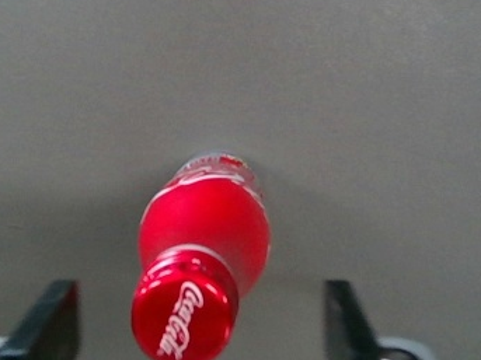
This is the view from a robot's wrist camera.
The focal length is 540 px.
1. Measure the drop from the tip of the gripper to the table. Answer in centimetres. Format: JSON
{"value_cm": 16.1}
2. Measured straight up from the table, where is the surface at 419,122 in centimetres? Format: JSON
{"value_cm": 0.0}
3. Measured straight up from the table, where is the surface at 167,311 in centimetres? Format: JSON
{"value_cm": 17.6}
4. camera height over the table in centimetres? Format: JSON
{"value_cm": 31.5}
